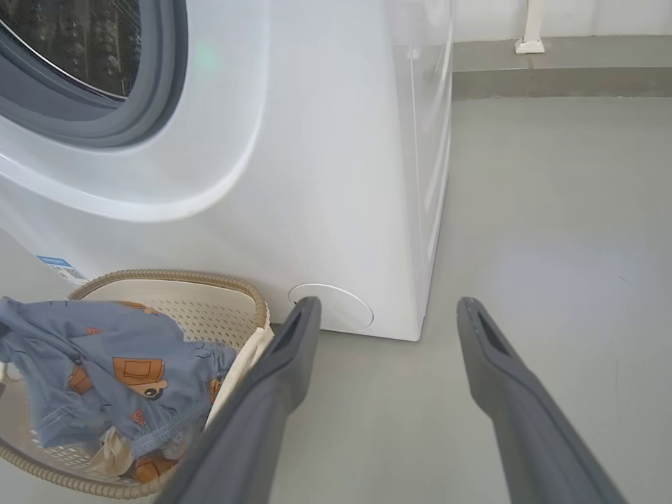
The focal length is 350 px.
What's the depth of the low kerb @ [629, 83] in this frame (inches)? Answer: 27.6 in
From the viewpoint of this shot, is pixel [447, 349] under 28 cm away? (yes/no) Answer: No
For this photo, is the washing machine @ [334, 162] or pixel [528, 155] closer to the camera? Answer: The washing machine @ [334, 162]
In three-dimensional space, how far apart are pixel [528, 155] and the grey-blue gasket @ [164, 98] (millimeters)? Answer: 665 mm
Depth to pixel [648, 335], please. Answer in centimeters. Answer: 38.3 cm
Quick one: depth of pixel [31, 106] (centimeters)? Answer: 34.8 cm
